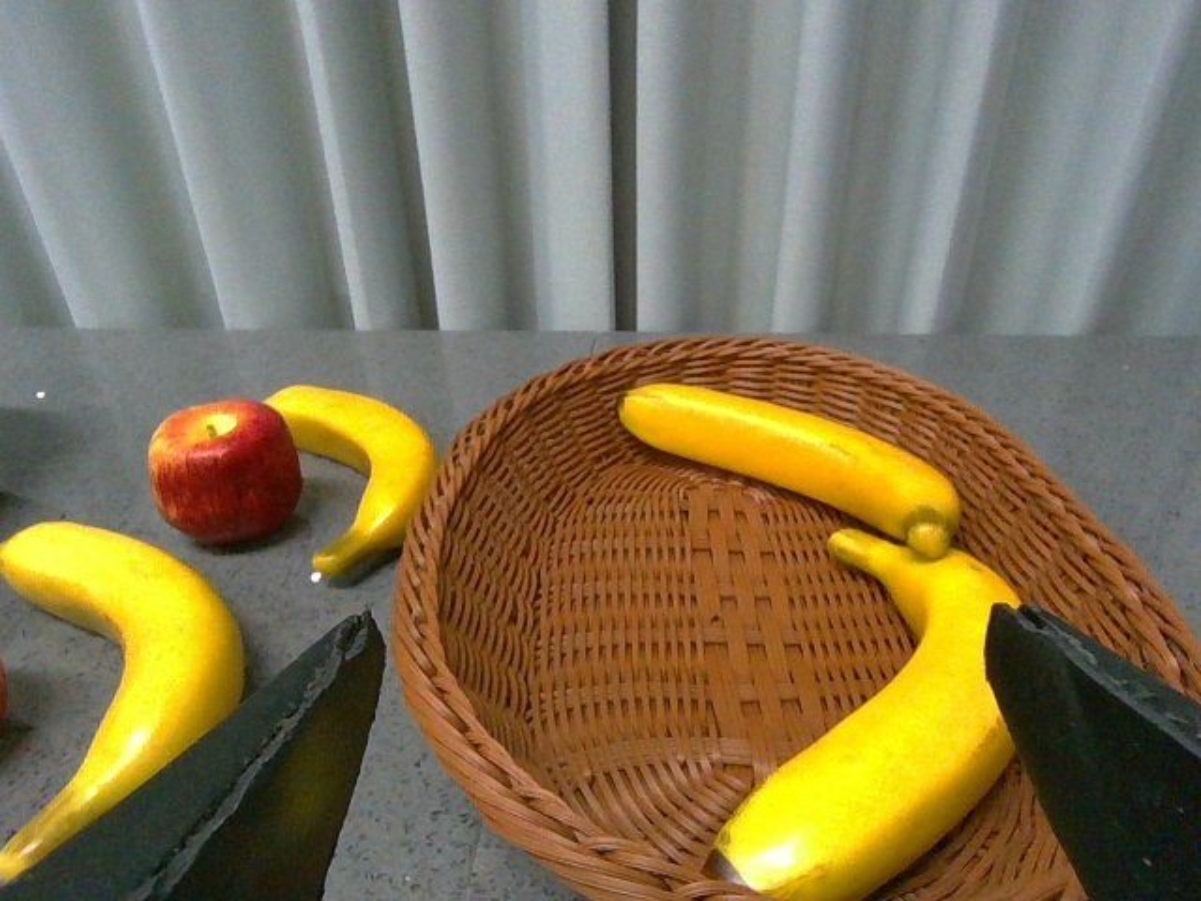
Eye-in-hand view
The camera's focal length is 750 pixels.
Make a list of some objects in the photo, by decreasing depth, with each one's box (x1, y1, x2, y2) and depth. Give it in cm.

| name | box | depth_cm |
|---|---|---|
| gray curtain | [0, 0, 1201, 334] | 60.6 |
| yellow banana | [266, 385, 437, 574] | 40.9 |
| red apple | [148, 398, 302, 544] | 35.4 |
| yellow banana | [619, 383, 961, 559] | 34.8 |
| brown wicker basket | [392, 338, 1201, 901] | 30.7 |
| yellow banana | [0, 522, 244, 882] | 27.1 |
| yellow banana | [706, 529, 1019, 901] | 21.0 |

